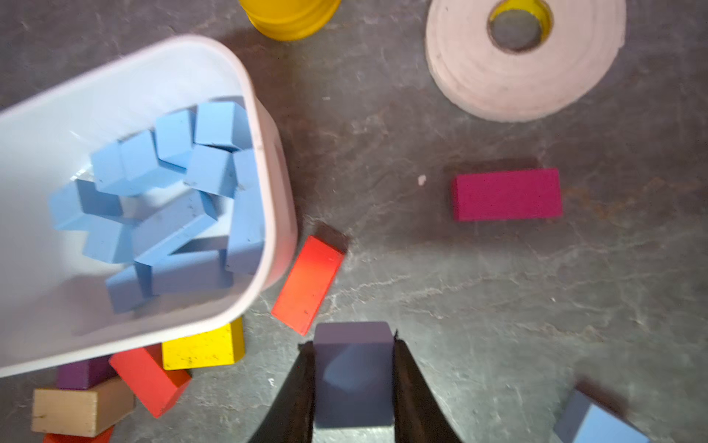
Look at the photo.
If this photo were flipped upside down, would the red block seen at (308, 283) appear below the blue block seen at (355, 387)?
yes

Would the red block seen at (308, 283) need a longer hook than the blue block seen at (355, 387) to pull it in to the camera?
yes

If you swept your eyes down from the top edge of the picture, which of the red block seen at (308, 283) or the blue block seen at (355, 387) would you come to first?
the red block

